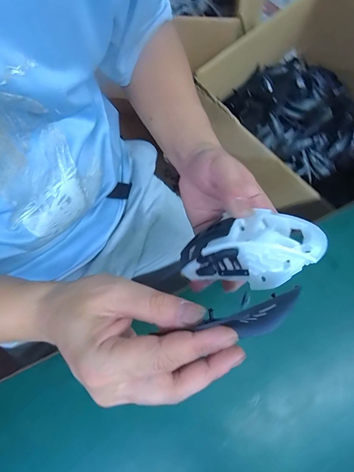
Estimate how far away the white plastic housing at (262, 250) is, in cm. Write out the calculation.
Endpoints: (192, 239), (321, 259)
True size ≈ 10.3 cm
Apparent size = √((321 - 192)² + (259 - 239)²) = 131 px
Focal length ≈ 280 px
Depth = focal length × true size / apparent size = 280 × 10.3 / 131 = 22.0 cm
